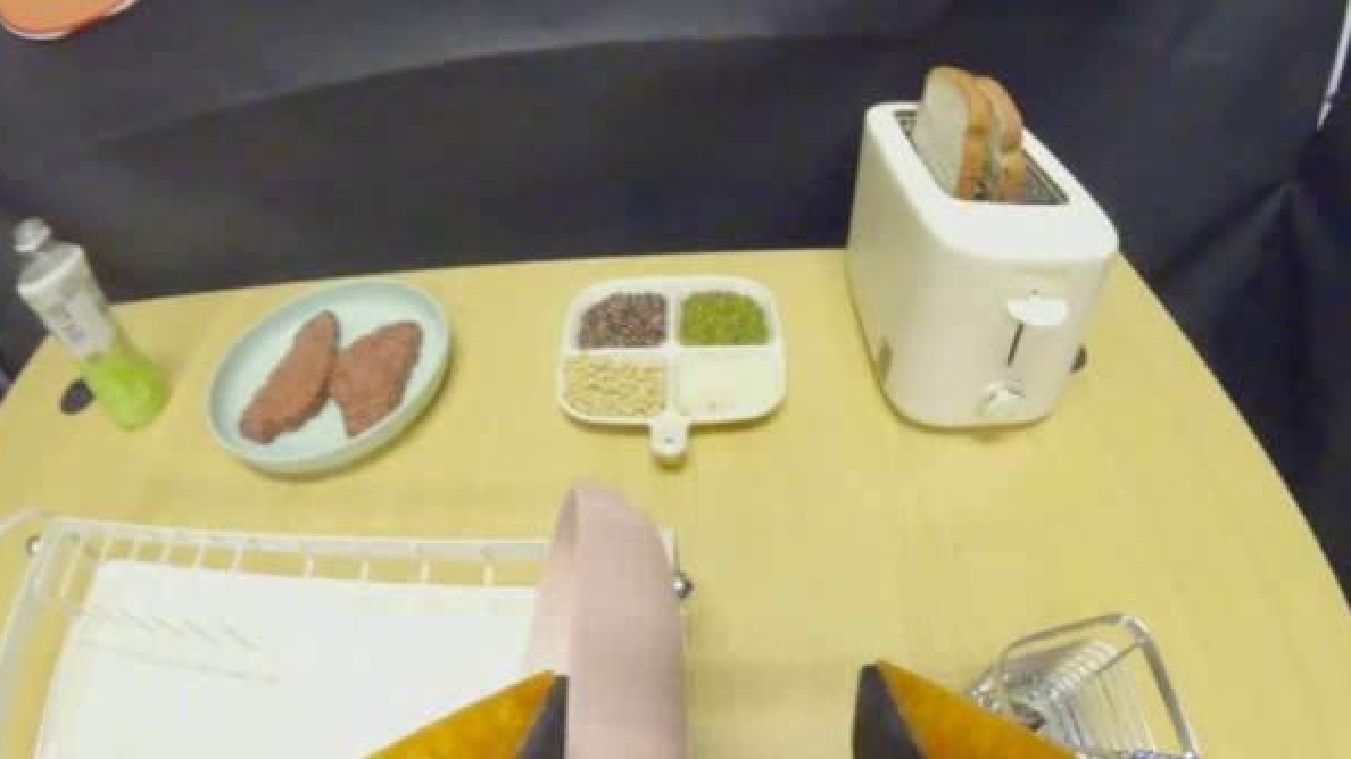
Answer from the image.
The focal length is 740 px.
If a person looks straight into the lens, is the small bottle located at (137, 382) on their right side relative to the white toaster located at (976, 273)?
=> Yes
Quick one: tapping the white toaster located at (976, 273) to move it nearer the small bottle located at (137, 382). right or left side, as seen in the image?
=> Right
